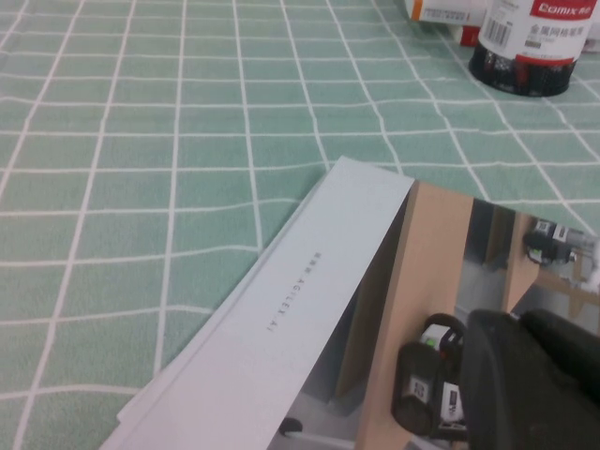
Okay, point 577,48 versus point 382,243: which one's closer to the camera?
=> Point 382,243
Depth estimate for point 557,192, please. No need to be exact.
=> 371 millimeters
depth of point 45,104 relative to point 29,343, how much more
No need to be exact.
=> 158 millimeters
which of point 40,373 and point 182,156 does the camera see from farther away
=> Point 182,156
